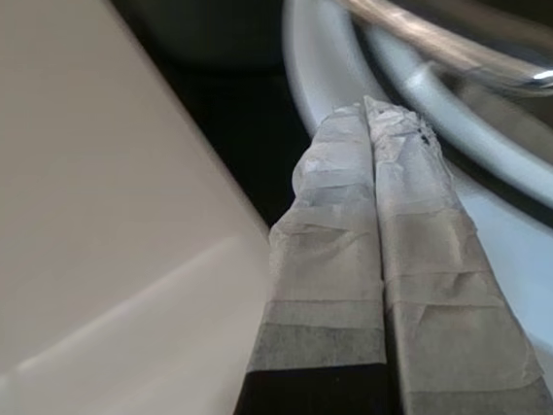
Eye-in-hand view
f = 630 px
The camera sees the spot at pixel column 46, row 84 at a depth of 45.3 centimetres.
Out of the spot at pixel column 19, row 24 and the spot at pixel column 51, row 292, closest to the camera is the spot at pixel column 51, row 292.
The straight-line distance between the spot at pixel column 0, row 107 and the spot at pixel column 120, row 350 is 24.6 centimetres.
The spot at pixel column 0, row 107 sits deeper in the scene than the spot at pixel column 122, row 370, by 16.9 centimetres.
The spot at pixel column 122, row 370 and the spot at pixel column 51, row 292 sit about 7.0 centimetres from each other.
